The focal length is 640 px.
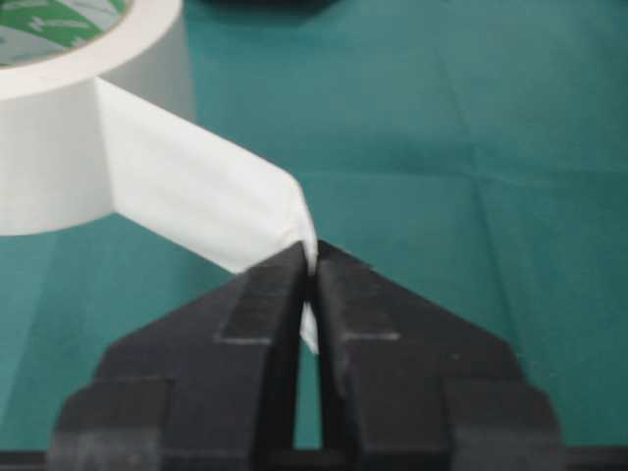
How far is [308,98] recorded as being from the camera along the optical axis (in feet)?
1.416

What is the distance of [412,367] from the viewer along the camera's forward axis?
81 mm

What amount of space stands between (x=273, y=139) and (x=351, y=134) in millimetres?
51

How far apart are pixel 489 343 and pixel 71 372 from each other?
248 mm

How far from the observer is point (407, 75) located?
0.454 m

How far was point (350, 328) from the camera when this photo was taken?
9.4 centimetres

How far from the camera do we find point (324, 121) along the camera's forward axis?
1.369 feet

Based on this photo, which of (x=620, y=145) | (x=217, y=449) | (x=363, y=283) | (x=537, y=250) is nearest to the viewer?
(x=217, y=449)

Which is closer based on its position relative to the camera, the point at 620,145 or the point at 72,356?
the point at 72,356

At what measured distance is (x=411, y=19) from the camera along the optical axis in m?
0.503

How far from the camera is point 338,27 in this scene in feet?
1.603

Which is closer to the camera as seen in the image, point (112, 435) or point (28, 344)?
point (112, 435)

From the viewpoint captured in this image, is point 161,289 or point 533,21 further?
point 533,21

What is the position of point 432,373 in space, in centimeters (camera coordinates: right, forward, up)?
(1.5, 8.0, -1.6)

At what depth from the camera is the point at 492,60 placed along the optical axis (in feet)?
1.548

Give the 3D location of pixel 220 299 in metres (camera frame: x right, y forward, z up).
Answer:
(-0.015, 0.108, -0.009)

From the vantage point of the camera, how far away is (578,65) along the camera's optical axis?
474 mm

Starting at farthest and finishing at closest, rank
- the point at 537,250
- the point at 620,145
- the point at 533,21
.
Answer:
the point at 533,21, the point at 620,145, the point at 537,250

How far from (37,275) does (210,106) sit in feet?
0.526

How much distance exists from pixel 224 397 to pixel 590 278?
0.313 meters

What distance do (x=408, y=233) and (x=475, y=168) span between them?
73mm

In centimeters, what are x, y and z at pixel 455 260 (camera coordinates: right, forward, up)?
(7.9, 34.7, -0.8)

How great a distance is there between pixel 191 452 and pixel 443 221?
12.36 inches
